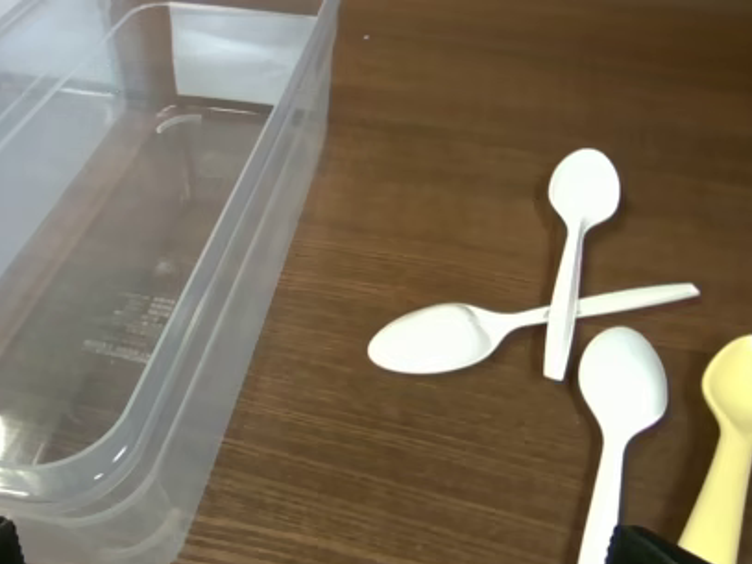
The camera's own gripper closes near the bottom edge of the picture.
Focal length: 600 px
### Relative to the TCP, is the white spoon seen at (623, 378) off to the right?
yes

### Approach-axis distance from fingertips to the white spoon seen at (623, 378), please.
15.0 cm

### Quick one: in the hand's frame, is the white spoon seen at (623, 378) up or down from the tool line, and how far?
5.2 cm down

